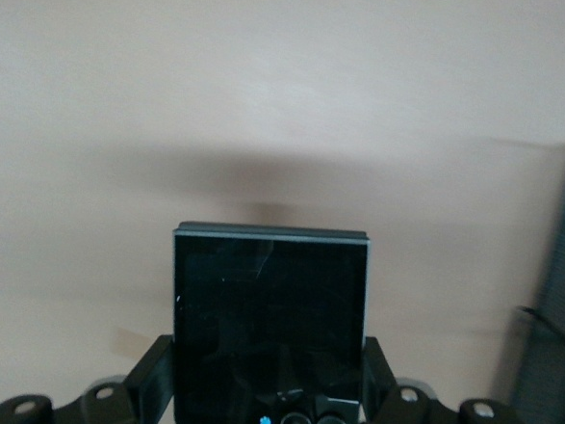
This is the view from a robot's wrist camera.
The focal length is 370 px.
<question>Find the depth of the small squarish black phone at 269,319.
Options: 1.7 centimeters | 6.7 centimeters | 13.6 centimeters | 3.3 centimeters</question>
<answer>13.6 centimeters</answer>
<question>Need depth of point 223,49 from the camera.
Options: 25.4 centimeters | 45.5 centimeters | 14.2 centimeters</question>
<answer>25.4 centimeters</answer>
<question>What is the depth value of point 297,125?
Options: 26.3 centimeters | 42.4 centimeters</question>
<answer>26.3 centimeters</answer>
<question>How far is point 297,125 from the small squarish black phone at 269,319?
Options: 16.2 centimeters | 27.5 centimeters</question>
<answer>16.2 centimeters</answer>
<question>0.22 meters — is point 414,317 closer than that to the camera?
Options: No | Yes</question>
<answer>No</answer>
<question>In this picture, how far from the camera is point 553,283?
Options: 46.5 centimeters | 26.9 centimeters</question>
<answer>26.9 centimeters</answer>
